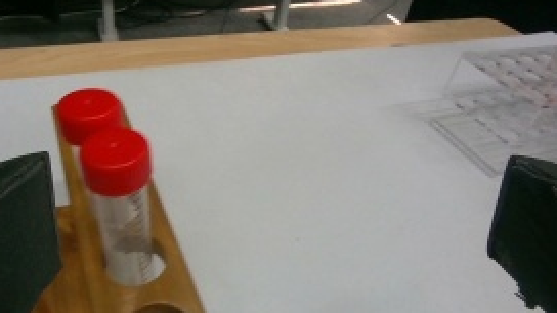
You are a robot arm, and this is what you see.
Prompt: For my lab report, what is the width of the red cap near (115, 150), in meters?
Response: About 0.019 meters.

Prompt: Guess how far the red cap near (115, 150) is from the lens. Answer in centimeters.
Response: About 13.0 centimeters from the camera.

